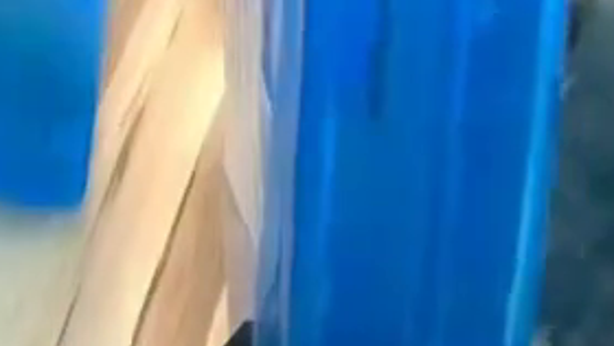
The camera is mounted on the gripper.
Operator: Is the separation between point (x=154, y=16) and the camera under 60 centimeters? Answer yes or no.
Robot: Yes.
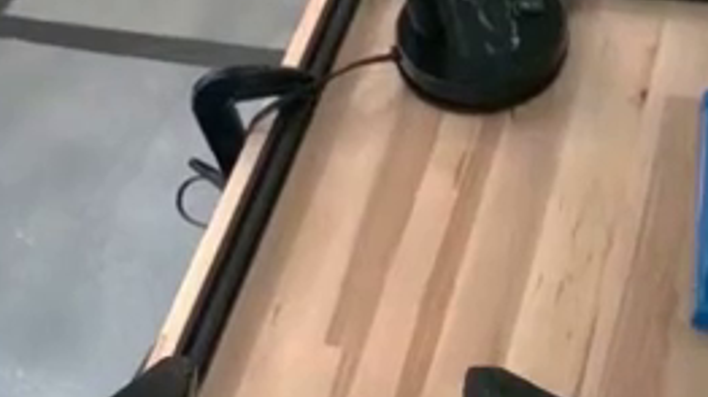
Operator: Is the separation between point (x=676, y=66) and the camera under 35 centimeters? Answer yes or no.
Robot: No.
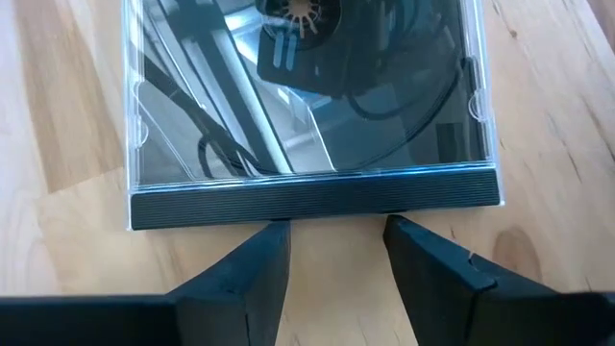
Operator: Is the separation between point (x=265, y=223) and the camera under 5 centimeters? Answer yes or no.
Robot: No.
